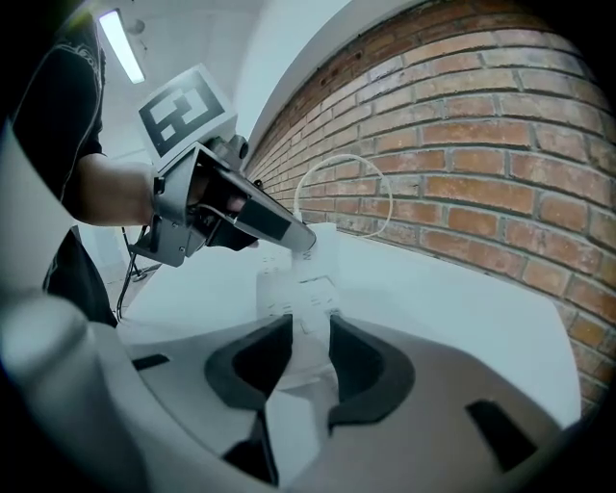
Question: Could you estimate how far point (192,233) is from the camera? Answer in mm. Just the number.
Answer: 110

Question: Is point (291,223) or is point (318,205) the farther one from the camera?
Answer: point (318,205)

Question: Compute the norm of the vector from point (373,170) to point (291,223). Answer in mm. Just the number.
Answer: 372

